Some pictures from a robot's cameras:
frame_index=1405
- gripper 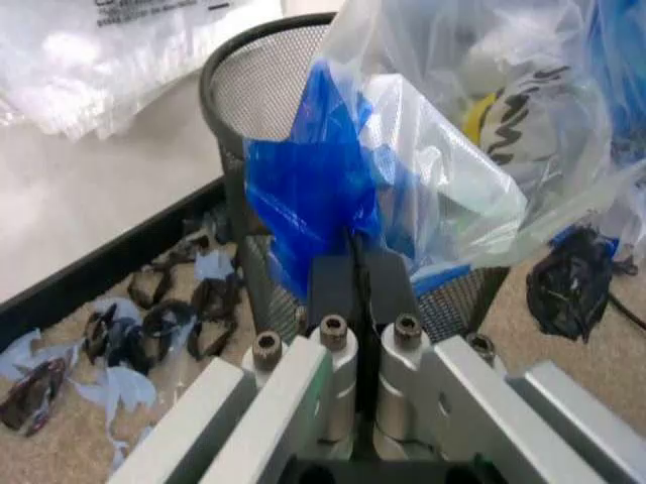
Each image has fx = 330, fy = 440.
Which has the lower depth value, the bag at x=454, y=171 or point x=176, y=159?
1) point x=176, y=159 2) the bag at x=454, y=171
2) the bag at x=454, y=171
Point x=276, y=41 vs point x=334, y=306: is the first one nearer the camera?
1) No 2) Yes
1) No
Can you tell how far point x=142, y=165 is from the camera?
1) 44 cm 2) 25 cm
1) 44 cm
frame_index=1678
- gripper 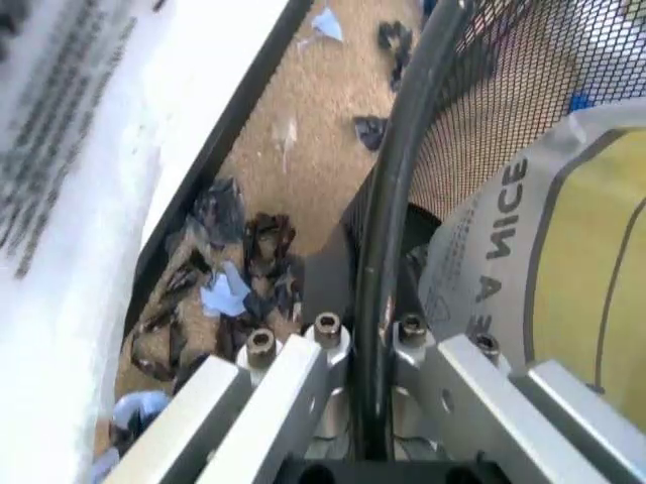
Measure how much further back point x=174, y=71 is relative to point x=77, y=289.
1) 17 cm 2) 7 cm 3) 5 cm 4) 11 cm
3) 5 cm
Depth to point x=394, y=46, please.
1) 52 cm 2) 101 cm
1) 52 cm
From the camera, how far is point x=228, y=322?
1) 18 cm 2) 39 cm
2) 39 cm
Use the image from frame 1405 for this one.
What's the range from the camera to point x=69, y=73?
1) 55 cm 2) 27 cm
2) 27 cm
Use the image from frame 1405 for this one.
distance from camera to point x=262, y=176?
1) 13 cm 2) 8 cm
1) 13 cm
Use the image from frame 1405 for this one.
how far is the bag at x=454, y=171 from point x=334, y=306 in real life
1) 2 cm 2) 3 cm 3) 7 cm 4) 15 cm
3) 7 cm
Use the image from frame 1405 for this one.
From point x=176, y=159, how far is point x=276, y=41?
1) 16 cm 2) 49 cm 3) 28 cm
3) 28 cm
